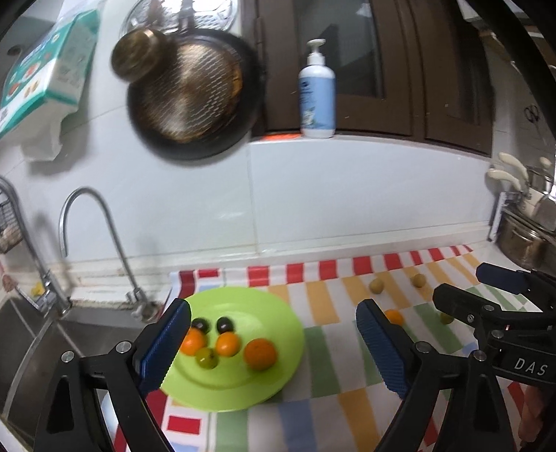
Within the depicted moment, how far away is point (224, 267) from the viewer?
1.345ft

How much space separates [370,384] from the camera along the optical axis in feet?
0.68

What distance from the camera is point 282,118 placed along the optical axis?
0.39 m

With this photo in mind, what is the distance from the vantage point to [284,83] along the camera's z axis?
36.5 centimetres

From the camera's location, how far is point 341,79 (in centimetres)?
38.1

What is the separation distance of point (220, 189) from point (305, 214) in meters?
0.16

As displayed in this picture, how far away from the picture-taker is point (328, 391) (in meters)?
0.21

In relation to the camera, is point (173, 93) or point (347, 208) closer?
point (173, 93)

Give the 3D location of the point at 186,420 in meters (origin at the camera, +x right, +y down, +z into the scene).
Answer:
(-0.103, 0.218, 0.167)

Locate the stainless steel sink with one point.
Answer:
(16,342)

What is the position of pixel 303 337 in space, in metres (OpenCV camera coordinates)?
(0.033, 0.145, 0.265)

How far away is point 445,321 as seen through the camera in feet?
0.86

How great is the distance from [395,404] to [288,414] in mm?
125

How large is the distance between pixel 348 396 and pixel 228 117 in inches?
15.44

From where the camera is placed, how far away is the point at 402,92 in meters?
0.38

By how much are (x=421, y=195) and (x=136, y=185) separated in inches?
22.47

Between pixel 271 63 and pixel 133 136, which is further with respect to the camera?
pixel 271 63

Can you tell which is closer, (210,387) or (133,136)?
(210,387)
